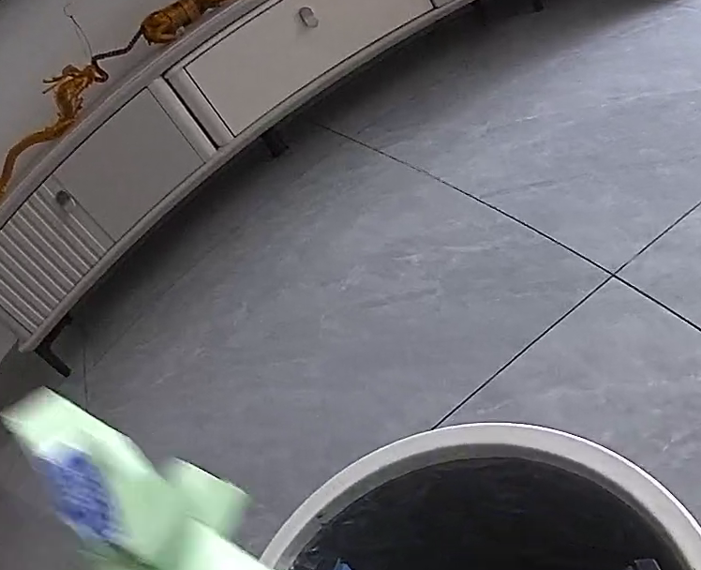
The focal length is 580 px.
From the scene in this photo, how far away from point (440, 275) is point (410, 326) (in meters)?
0.09

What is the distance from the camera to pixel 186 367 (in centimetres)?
98.6

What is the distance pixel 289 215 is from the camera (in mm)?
1165

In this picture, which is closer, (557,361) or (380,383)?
(557,361)

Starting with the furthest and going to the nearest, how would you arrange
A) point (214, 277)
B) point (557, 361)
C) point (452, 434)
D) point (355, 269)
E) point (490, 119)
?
1. point (214, 277)
2. point (490, 119)
3. point (355, 269)
4. point (557, 361)
5. point (452, 434)

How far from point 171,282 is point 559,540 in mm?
1107

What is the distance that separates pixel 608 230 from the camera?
27.84 inches

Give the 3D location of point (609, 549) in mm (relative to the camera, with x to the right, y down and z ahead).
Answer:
(133, 136, 255)

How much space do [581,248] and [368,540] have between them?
0.53 meters

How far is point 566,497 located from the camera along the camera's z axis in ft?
0.85

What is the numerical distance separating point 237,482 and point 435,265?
40.4cm

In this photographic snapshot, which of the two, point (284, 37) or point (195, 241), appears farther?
point (195, 241)

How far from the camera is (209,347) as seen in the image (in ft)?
3.23

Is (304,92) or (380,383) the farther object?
(304,92)

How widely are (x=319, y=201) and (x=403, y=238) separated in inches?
11.49

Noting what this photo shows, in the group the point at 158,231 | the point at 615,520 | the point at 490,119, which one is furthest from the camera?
the point at 158,231

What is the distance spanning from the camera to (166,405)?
94.6cm

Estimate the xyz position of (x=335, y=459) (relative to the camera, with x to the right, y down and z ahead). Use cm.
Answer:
(-2.2, 20.5, 66.7)

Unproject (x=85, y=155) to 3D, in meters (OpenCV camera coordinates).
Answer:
(-0.577, -0.304, 1.139)

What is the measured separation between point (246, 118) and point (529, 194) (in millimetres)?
716

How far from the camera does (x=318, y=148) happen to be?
134.0cm

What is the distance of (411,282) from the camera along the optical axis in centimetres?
82.1

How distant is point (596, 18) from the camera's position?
1233 mm
